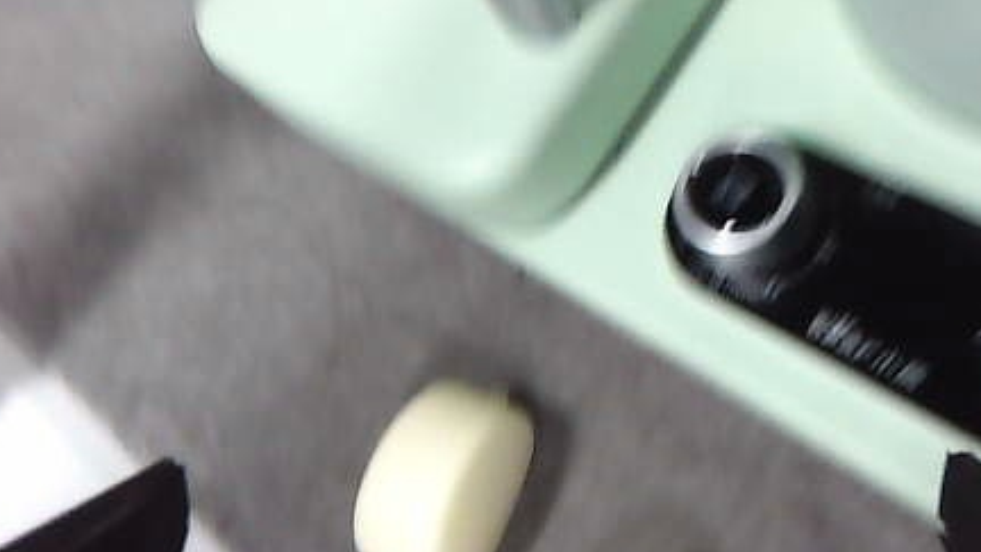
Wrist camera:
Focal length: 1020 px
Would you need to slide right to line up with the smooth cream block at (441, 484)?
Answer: no
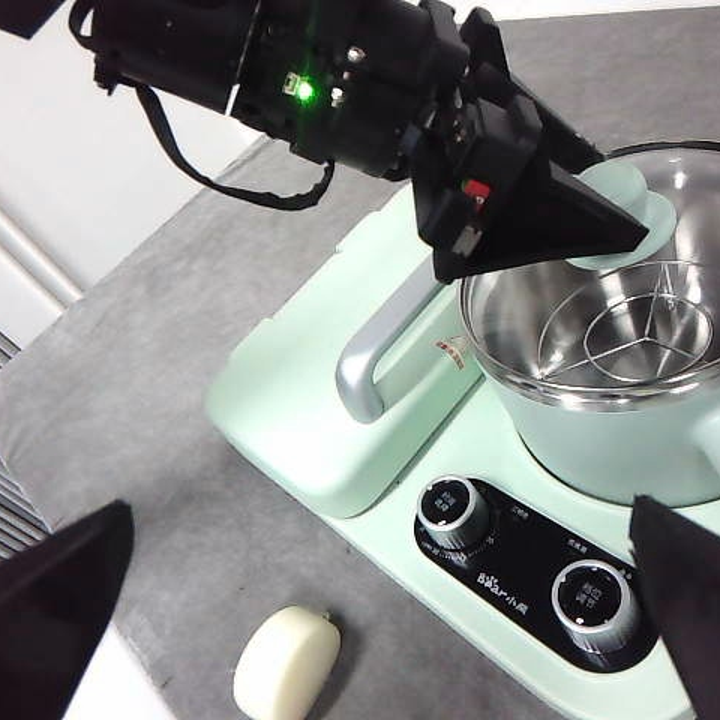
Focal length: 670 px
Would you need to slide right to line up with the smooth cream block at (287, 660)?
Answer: no
